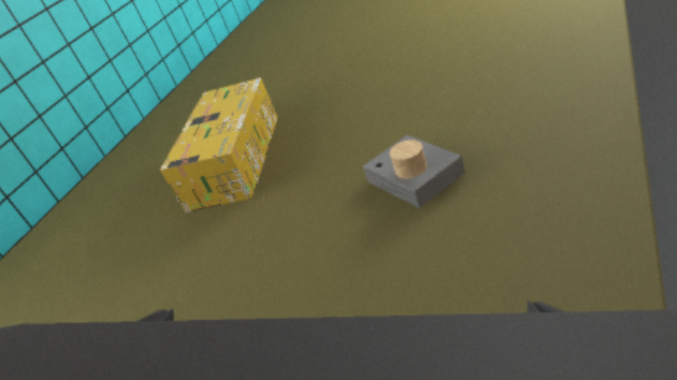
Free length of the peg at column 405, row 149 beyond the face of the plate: 2.1 cm
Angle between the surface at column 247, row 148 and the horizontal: 90 deg
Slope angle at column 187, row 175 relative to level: 90 deg
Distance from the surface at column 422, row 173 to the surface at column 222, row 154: 19.2 cm
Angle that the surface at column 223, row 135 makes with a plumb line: 90 deg
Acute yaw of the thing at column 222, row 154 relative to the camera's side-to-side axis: 86 deg
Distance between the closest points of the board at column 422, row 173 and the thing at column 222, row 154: 12.1 cm
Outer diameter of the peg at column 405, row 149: 2.9 cm
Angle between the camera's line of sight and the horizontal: 34 deg
